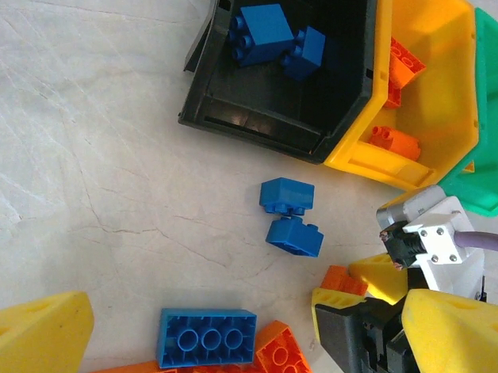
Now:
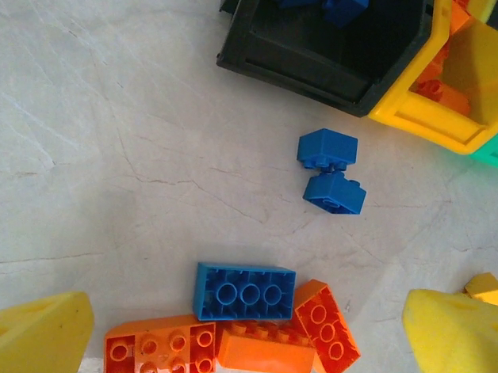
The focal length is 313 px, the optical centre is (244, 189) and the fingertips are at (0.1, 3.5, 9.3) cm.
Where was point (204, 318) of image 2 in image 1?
[166, 366]
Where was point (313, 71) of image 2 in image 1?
[269, 126]
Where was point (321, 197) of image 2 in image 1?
[281, 242]
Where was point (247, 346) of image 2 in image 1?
out of view
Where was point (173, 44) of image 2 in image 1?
[139, 102]
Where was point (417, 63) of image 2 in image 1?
[363, 118]
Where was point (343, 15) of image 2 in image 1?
[300, 71]
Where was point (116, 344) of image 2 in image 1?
out of view
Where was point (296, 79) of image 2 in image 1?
[254, 133]
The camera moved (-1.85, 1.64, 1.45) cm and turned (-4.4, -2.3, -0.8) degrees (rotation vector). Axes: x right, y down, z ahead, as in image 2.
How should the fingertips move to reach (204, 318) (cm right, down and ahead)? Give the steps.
In image 1: (166, 366)
Lens distortion: small, but the shift is too small to rely on once the turn is undone
Depth by eye: about 18.7 cm
Right of the camera = (x - centre x) * depth / focal length = (204 - 244) * 18.7 / 313 = -2.4 cm
Down from the camera = (y - centre y) * depth / focal length = (318 - 189) * 18.7 / 313 = 7.7 cm
From the fingertips = (right, down, depth) - fingertips = (-2.4, 7.7, 18.7) - (0.1, 3.5, 9.3) = (-2.5, 4.2, 9.4) cm
Is that point where the fingertips would close? no
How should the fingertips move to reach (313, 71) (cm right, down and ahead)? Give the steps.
In image 1: (269, 126)
Lens distortion: small
Without the rotation = (269, 126) rotated by (4.4, 2.3, 0.8) degrees = (283, 101)
Disparity in x = 283 - 313 = -30 px
Pixels from centre = 283 - 244 = 39 px
Depth = (focal length * move right - pixels from centre * move ahead) / disparity = (313 * (-1.85) - 39 * 1.45) / (-30) = (-579.05 - 56.55) / (-30) = -635.6 / (-30) = 21.2 cm
Right of the camera = (x - centre x) * depth / focal length = (313 - 244) * 21.2 / 313 = 4.7 cm
Down from the camera = (y - centre y) * depth / focal length = (71 - 189) * 21.2 / 313 = -8.0 cm
From the fingertips = (right, down, depth) - fingertips = (4.7, -8.0, 21.2) - (0.1, 3.5, 9.3) = (4.6, -11.5, 11.9) cm
Is that point where the fingertips would close? no
